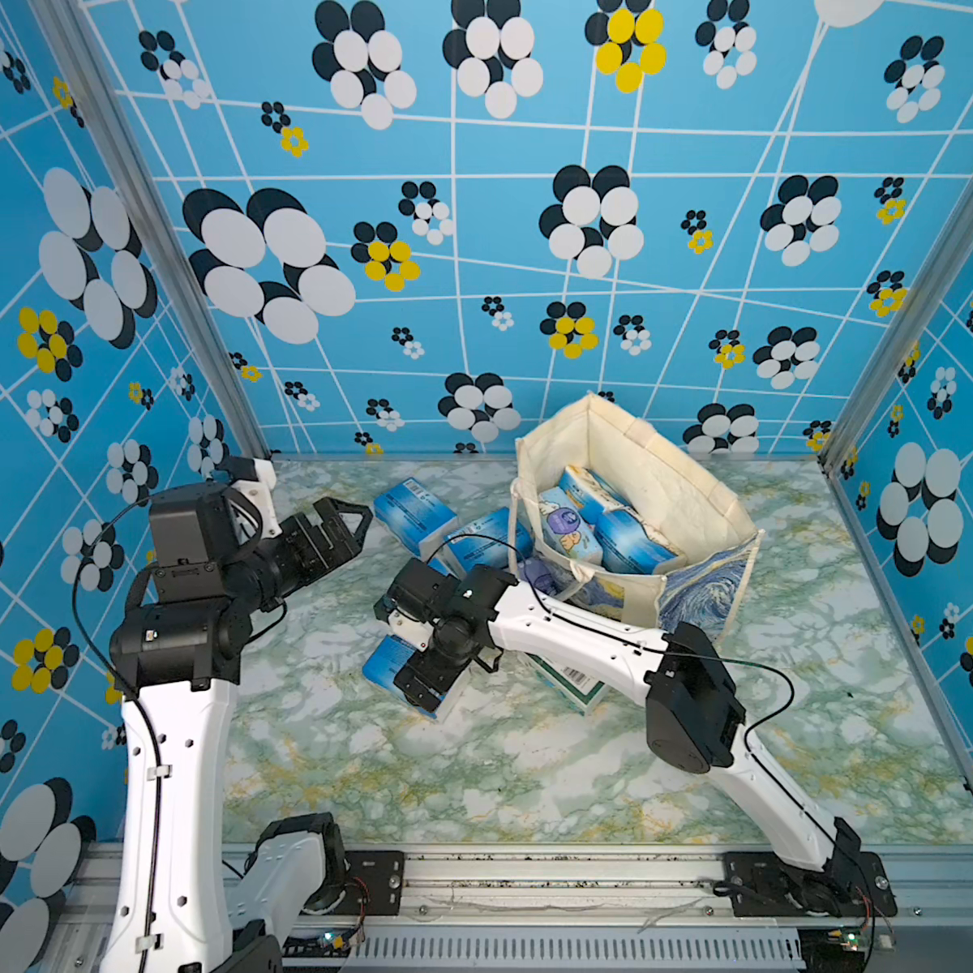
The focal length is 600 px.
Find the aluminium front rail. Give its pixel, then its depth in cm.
(456, 887), 76.4 cm
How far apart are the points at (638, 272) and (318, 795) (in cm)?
92.2
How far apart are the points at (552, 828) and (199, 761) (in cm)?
53.6
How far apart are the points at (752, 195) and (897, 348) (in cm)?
38.6
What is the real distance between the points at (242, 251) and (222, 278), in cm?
6.2
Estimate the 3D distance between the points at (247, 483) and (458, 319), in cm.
56.8
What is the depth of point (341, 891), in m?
0.73
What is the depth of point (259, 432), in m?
1.21
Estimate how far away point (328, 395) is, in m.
1.15
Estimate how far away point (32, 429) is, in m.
0.69
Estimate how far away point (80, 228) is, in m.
0.76
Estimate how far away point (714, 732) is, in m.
0.58
